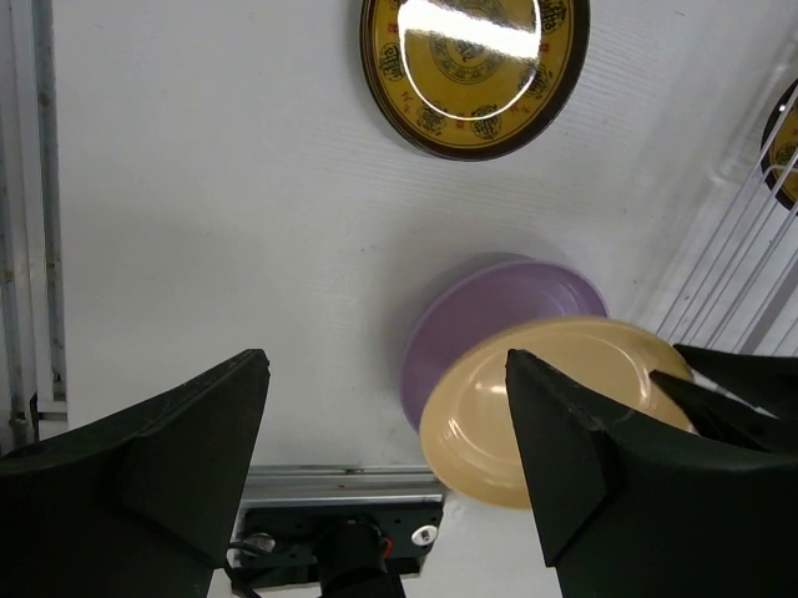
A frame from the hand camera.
The brown-and-yellow plate at pixel <474, 69> lies ahead of the gripper tips, along the gripper axis, by 245 mm.
For the fingers to line up with the brown-and-yellow plate at pixel <474, 69>, the hand should shift 55 mm to the right.
The gripper's remaining advance to be level with the lavender plate at pixel <485, 324> is 168 mm.
The Euclidean distance from the gripper fingertips to the yellow plate at pixel <479, 424> is 253 mm.
